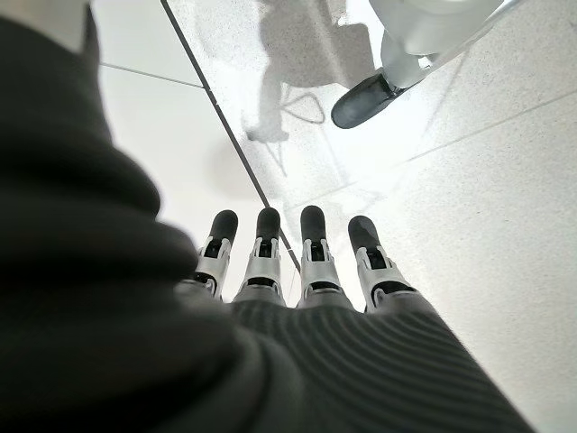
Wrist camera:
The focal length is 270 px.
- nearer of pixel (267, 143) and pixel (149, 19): pixel (149, 19)
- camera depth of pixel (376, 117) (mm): 521
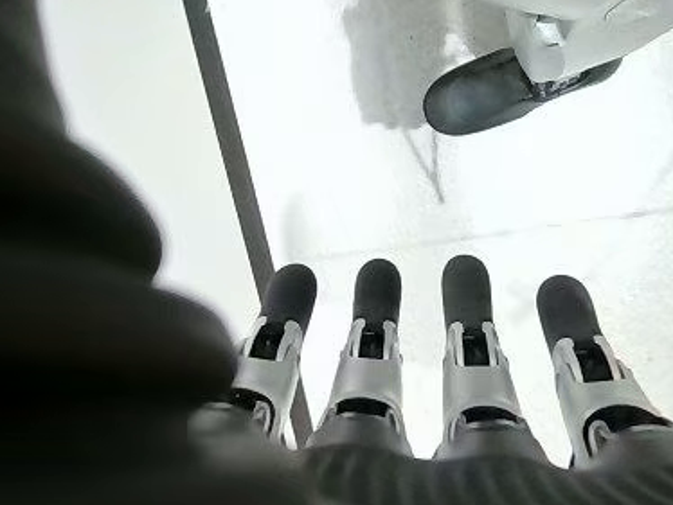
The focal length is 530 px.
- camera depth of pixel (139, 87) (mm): 432
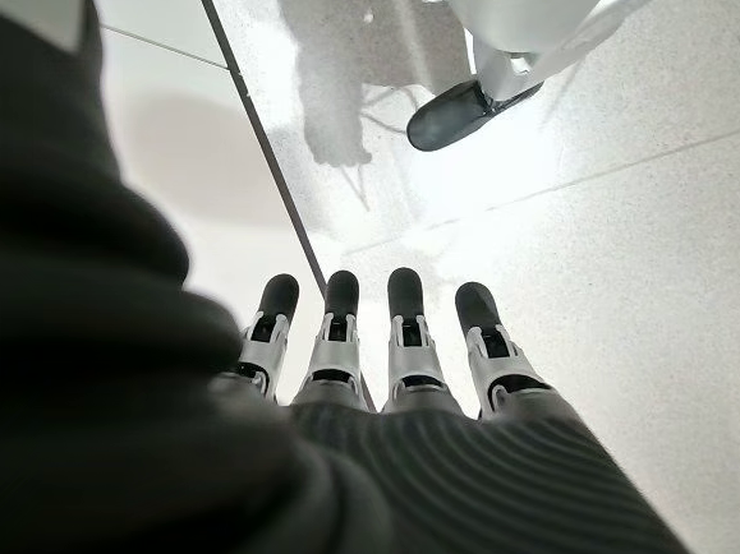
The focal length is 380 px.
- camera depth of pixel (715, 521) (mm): 692
